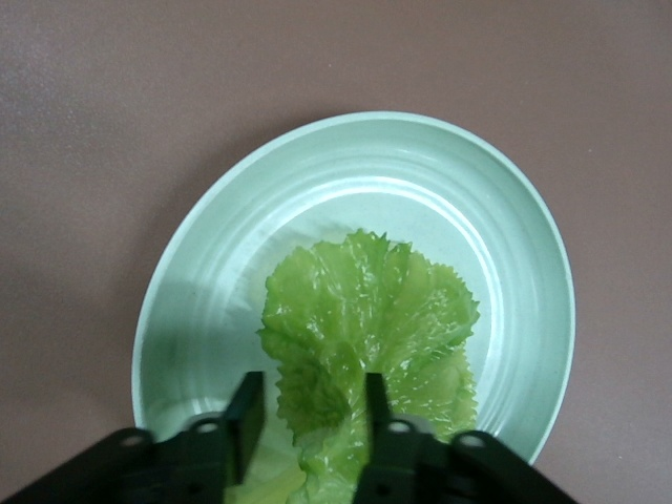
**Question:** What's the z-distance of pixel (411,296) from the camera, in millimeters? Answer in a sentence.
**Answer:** Along the camera's viewing axis, pixel (411,296) is 178 millimetres out.

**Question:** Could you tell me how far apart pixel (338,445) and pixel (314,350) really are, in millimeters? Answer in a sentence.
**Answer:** The straight-line distance between pixel (338,445) and pixel (314,350) is 38 millimetres.

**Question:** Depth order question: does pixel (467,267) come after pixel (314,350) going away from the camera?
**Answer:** Yep.

